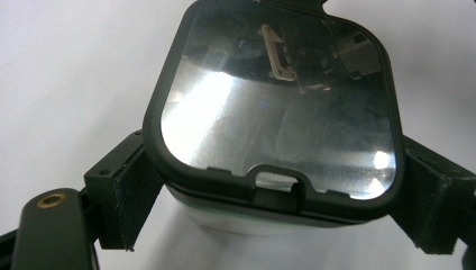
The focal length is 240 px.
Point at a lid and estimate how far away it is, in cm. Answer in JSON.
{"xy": [273, 98], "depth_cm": 7.6}
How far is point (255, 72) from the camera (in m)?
0.08
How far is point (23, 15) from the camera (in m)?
0.18
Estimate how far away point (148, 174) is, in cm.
8.5
